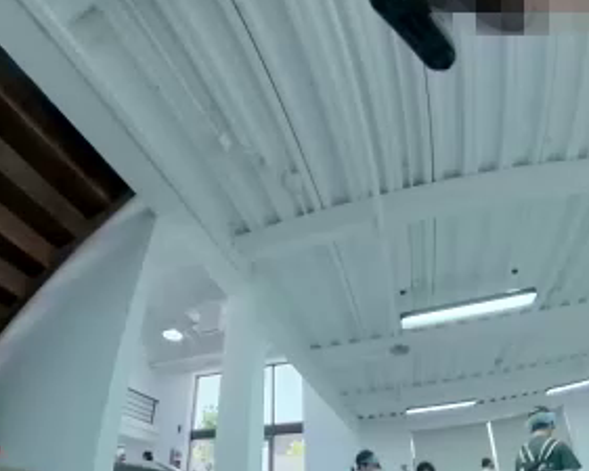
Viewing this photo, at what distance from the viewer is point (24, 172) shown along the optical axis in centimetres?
141.7

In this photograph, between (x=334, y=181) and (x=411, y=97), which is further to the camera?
(x=334, y=181)

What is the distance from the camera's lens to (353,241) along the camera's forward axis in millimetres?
2356

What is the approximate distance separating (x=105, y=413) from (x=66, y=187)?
1284 mm

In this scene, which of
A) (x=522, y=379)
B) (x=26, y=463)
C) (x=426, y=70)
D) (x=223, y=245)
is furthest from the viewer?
(x=522, y=379)

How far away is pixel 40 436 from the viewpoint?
3.206 feet

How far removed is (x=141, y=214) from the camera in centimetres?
189.4

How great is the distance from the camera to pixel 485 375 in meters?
3.982

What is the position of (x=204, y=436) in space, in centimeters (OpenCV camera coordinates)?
(-127.6, 273.6, 365.6)

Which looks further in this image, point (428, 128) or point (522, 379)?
point (522, 379)

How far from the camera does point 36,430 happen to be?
101.3 cm

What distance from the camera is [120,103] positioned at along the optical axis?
4.426ft

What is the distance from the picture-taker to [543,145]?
5.837 ft

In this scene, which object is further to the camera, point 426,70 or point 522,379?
point 522,379

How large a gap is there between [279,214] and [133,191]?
3.018ft

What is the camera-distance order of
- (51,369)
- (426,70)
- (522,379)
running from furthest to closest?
(522,379)
(426,70)
(51,369)

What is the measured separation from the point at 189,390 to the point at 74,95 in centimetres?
430.6

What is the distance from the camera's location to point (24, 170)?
4.651 feet

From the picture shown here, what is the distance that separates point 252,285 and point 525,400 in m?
5.014

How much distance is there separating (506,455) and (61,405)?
577.3cm

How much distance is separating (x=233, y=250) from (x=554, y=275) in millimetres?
2928

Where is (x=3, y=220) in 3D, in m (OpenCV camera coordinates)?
(-1.560, -0.203, 1.401)

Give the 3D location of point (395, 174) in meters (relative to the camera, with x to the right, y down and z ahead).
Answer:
(0.602, -0.384, 1.966)
